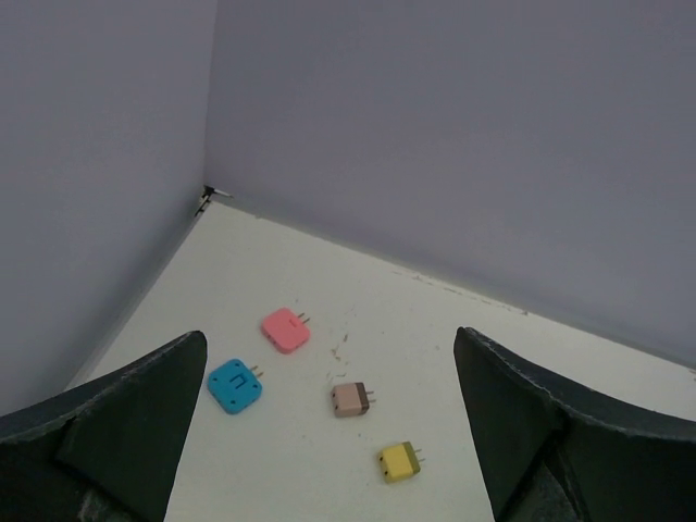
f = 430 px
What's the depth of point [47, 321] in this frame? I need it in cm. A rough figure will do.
48 cm
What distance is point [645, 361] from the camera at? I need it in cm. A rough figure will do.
86 cm
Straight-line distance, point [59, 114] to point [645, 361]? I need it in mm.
1044 mm
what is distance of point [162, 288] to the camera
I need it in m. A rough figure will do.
0.64 m
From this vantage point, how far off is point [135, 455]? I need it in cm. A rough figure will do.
10 cm
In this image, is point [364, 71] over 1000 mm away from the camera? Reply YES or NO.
NO
